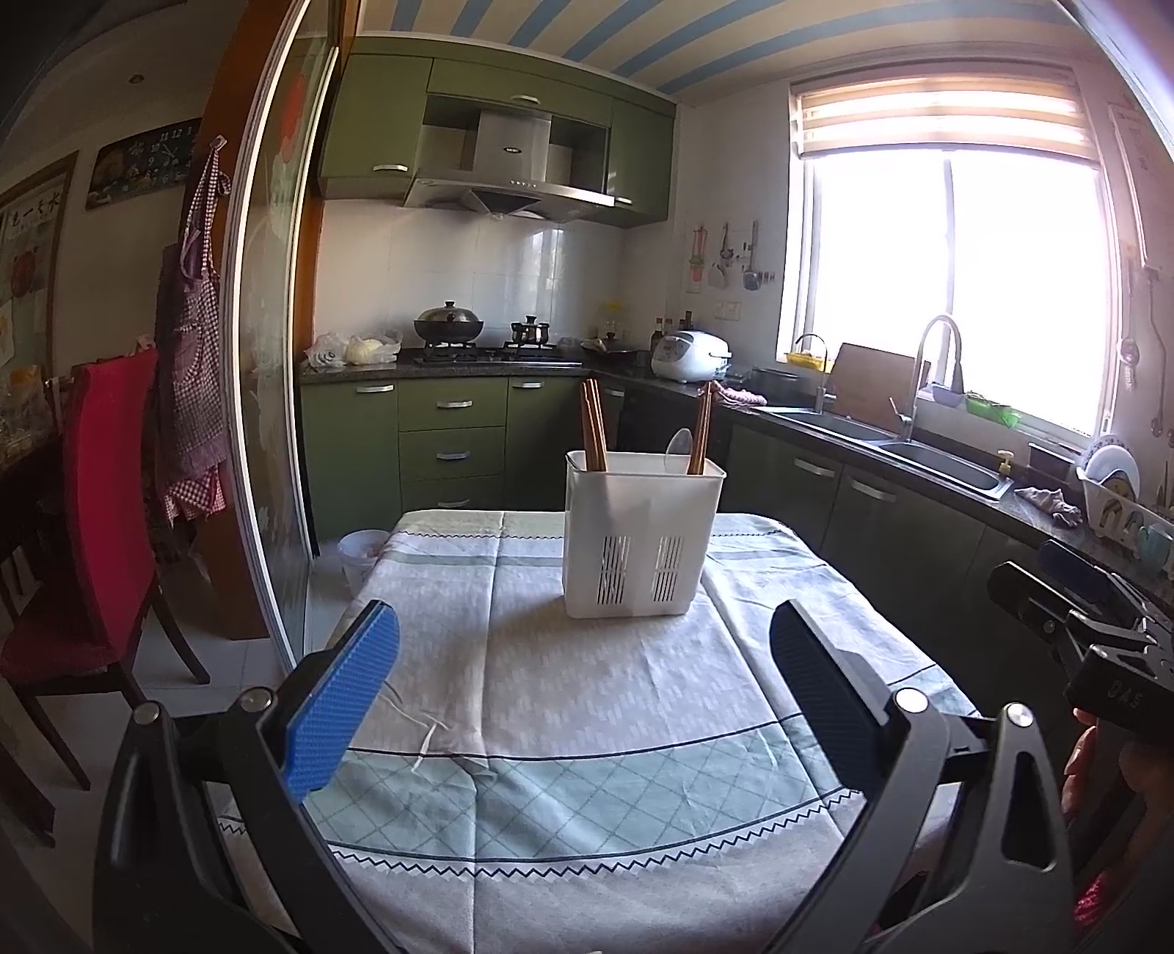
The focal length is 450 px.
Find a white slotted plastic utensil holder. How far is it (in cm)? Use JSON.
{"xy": [640, 533], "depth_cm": 40.9}
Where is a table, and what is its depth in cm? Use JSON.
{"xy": [587, 734], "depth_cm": 30.0}
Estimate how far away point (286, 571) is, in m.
1.10
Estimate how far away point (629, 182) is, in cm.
193.8
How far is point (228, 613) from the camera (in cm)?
110.3
